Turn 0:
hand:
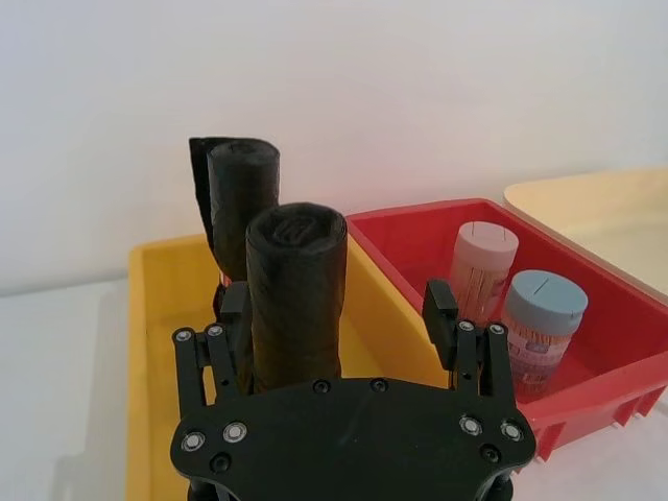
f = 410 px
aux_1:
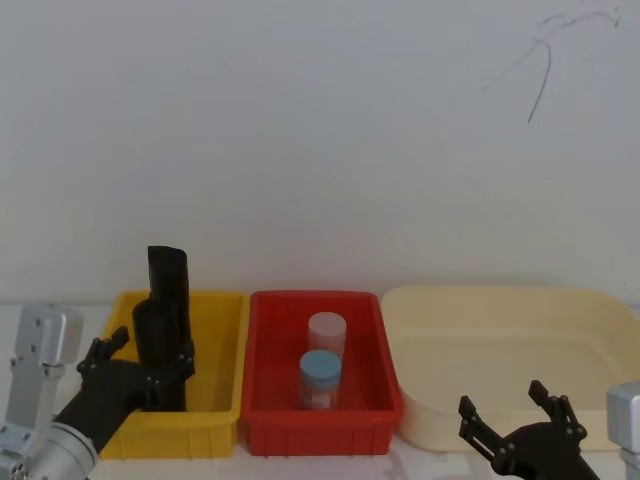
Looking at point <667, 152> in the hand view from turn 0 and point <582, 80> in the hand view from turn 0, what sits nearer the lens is point <582, 80> in the hand view from turn 0.
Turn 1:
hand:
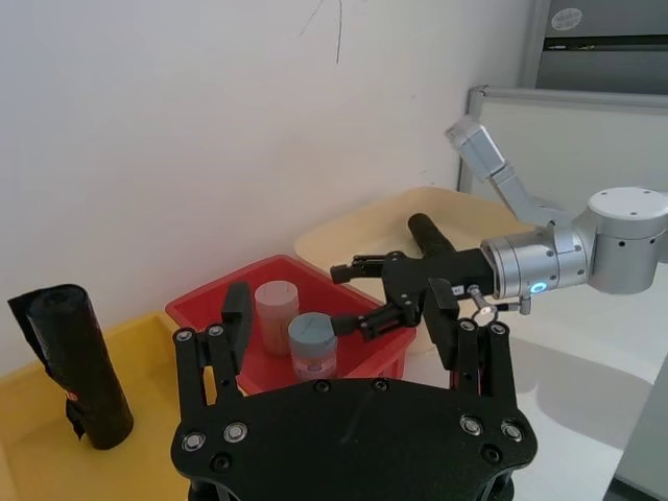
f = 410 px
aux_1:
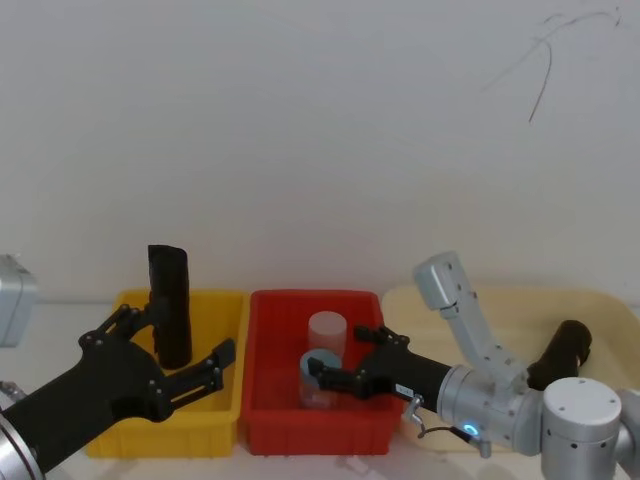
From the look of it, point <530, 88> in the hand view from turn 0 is 49 cm from the camera.
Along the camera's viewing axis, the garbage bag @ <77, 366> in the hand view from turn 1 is 36 cm out.
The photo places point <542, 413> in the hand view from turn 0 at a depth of 23 cm.
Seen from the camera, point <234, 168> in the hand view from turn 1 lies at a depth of 56 cm.
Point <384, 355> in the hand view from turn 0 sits 34 cm from the camera.
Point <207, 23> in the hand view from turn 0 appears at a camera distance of 35 cm.
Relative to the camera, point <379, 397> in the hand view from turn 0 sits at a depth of 12 cm.
